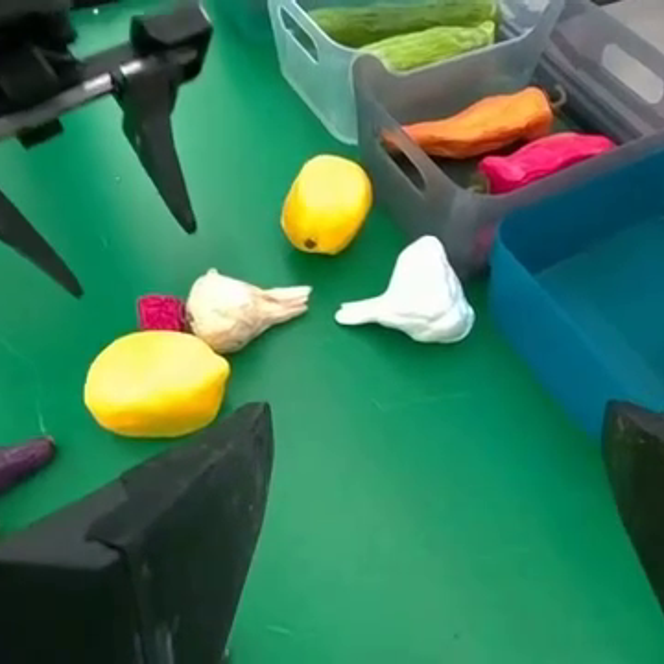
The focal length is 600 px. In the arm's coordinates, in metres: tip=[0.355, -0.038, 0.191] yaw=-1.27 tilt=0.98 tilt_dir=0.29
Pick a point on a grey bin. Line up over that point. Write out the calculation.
Grey bin: at (565, 115)
Where the gripper would land: (391, 623)
Offset right in the image ≈ 0.138 m
Offset up in the image ≈ 0.363 m
Image right, in the arm's axes = (cos(yaw), sin(yaw)) = (cos(-1.27), sin(-1.27)) = (0.296, -0.955)
Image up, in the arm's axes = (-sin(yaw), cos(yaw)) = (0.955, 0.296)
Move = offset right * image right + offset up * image up = 0.138 * (0.296, -0.955) + 0.363 * (0.955, 0.296) = (0.388, -0.024) m
New position = tip + move = (0.355, -0.038) + (0.388, -0.024) = (0.743, -0.062) m
Distance to move = sqrt(0.388^2 + (-0.024)^2) = 0.389 m
Lined up before the move (within 0.02 m)? 0.389 >= 0.02, so no
